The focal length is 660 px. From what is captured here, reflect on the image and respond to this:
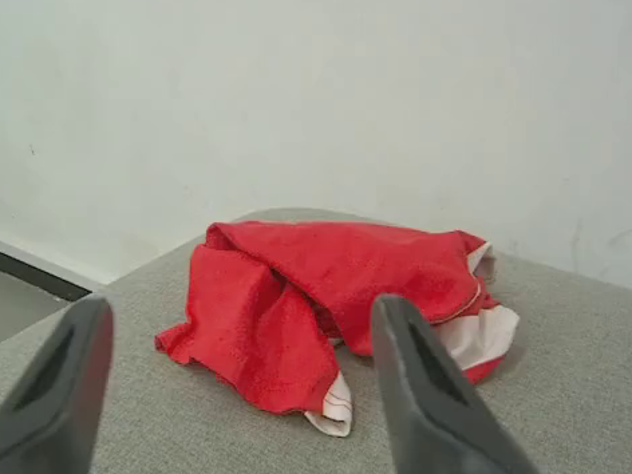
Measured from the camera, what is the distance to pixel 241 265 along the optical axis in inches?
15.33

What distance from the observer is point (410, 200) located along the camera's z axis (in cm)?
76.4

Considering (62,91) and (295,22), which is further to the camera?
(62,91)

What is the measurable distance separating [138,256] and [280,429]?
0.736 metres

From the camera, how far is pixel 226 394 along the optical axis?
357mm

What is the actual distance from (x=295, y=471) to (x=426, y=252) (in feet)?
0.471

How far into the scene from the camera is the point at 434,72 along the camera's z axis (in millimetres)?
697

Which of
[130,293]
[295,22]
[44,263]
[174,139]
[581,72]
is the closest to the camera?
[130,293]

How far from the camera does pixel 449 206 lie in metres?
0.745

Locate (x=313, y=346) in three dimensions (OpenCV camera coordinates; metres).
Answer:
(-0.002, 0.058, 0.352)

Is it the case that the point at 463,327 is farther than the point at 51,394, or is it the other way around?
the point at 463,327

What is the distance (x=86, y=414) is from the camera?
0.084 meters

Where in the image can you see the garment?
(303, 312)

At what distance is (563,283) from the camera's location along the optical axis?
513 mm

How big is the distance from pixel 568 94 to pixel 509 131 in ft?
0.216

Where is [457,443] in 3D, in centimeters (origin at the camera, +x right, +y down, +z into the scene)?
(1.6, 2.3, 7.7)

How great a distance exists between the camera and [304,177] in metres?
0.820

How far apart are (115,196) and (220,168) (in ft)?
0.709
